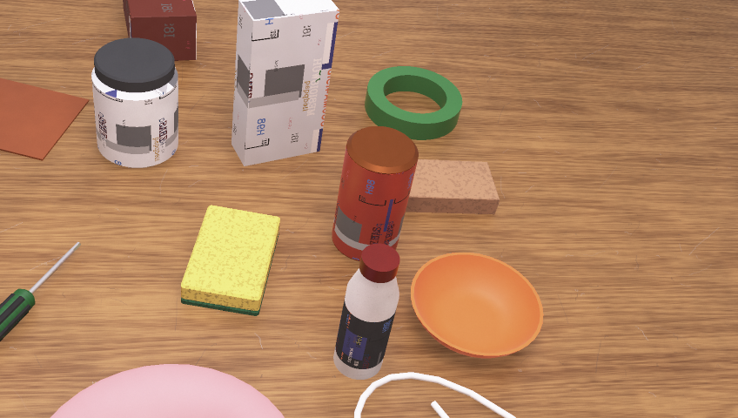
the can at (373, 189) camera depth ... 773 mm.
the point at (373, 301) observed depth ... 676 mm.
the sponge at (231, 260) distance from viewpoint ... 786 mm.
measured depth of the bottle at (368, 313) ... 682 mm.
the point at (133, 120) distance from viewpoint ... 843 mm.
nearest to cam (the bowl at (476, 305)|the point at (459, 70)) ... The bowl at (476, 305).
measured distance the point at (430, 393) to the can at (373, 189) ... 184 mm.
farthest of the point at (195, 62) and the point at (127, 335) ... The point at (195, 62).
